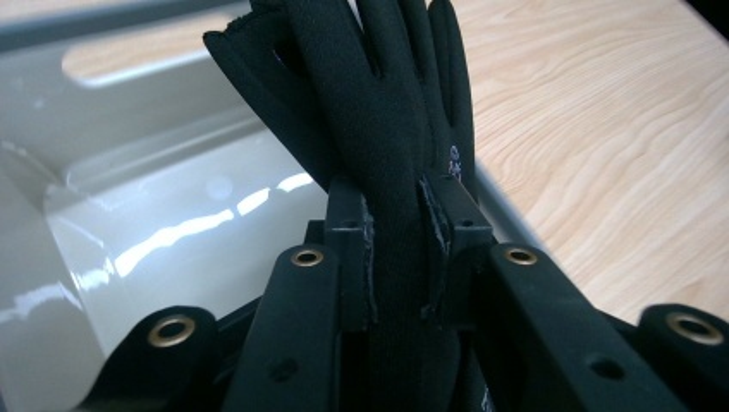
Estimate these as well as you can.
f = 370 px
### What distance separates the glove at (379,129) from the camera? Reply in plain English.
About 9.6 centimetres.

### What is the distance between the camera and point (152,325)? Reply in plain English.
6.1 centimetres or so.

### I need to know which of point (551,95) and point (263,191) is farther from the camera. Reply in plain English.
Point (551,95).

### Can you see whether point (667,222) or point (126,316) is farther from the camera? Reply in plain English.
Point (667,222) is the more distant one.

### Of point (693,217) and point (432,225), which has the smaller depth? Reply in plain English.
Point (432,225) is closest.

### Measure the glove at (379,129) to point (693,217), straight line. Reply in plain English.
approx 37.4 centimetres

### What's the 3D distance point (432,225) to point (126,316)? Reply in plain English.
I'd say 17.7 centimetres.

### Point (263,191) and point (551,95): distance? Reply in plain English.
Looks like 28.1 centimetres.

